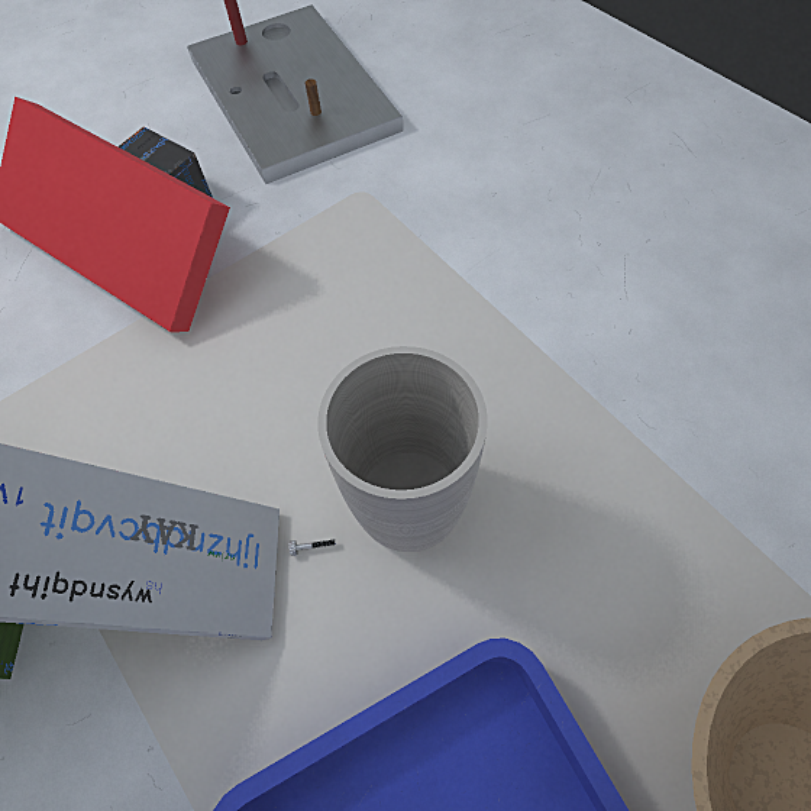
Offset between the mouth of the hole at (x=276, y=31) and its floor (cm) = 0.3
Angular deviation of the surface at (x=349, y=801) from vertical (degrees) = 90
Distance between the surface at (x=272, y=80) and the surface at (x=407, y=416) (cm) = 31.0
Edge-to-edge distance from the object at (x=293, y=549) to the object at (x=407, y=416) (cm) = 1.4
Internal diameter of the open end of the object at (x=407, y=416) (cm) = 5.5
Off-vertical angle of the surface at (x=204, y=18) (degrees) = 90
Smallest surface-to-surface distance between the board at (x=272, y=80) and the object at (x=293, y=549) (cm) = 24.5
